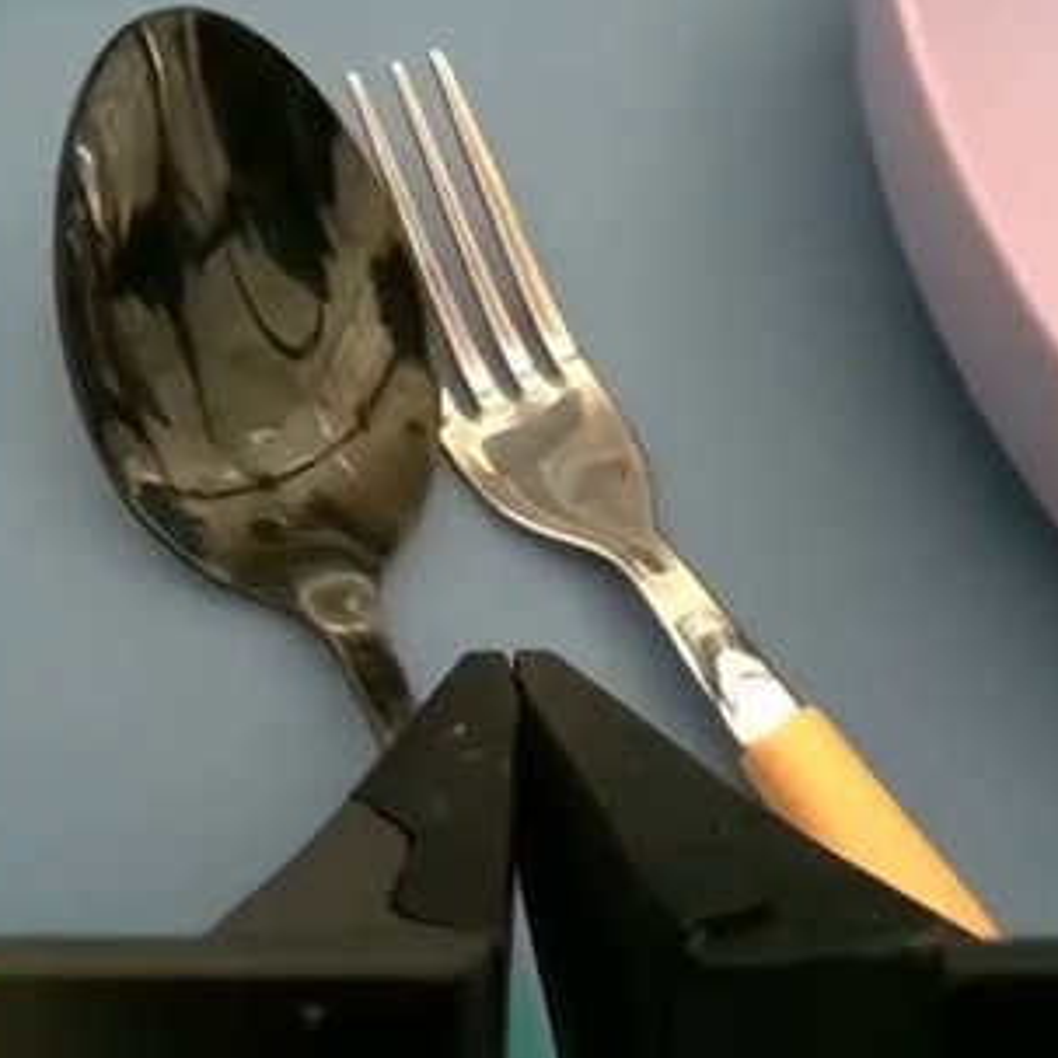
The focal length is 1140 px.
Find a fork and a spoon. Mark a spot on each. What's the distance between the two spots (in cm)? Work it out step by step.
Fork: pixel (532, 427), depth ≈ 13.7 cm
Spoon: pixel (239, 291), depth ≈ 12.7 cm
Difference across the image ≈ 3.7 cm
Depth difference = 13.7 - 12.7 = 1.0 cm
Total distance = sqrt(difference across the image^2 + depth difference^2) = sqrt(3.7^2 + 1.0^2) = 3.8 cm
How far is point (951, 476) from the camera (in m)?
0.152
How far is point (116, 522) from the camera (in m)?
0.130
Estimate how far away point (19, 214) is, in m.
0.143
